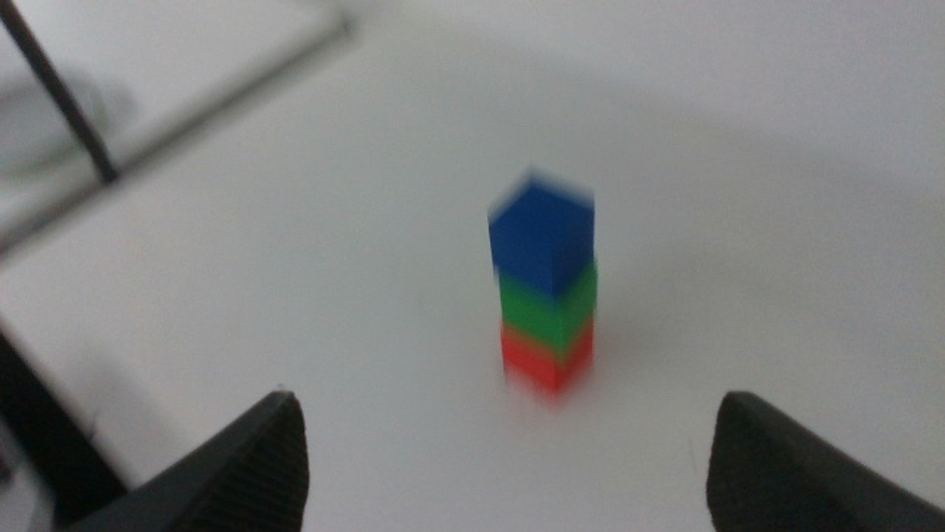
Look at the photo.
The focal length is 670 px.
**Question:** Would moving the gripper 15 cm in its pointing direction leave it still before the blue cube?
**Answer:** yep

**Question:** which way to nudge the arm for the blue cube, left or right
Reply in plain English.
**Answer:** Right!

